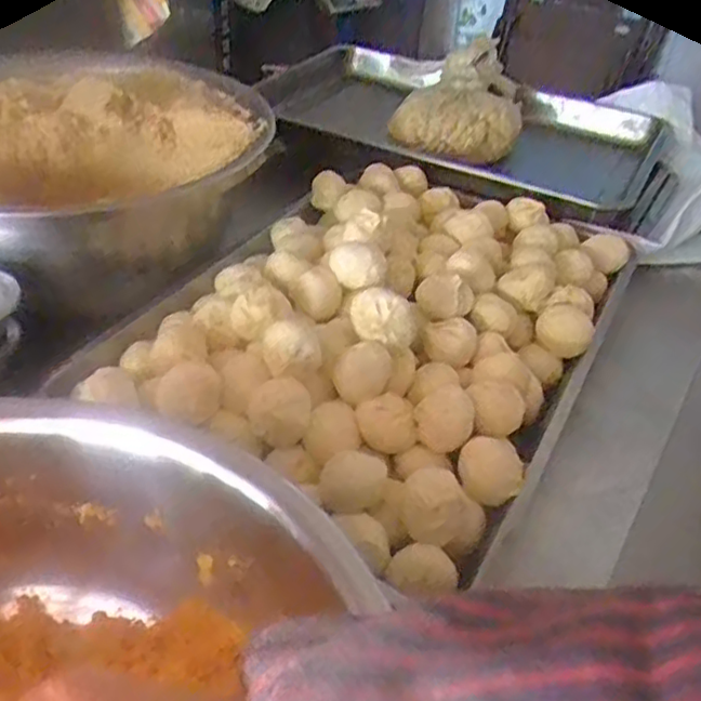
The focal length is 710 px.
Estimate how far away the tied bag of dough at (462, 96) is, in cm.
100.8
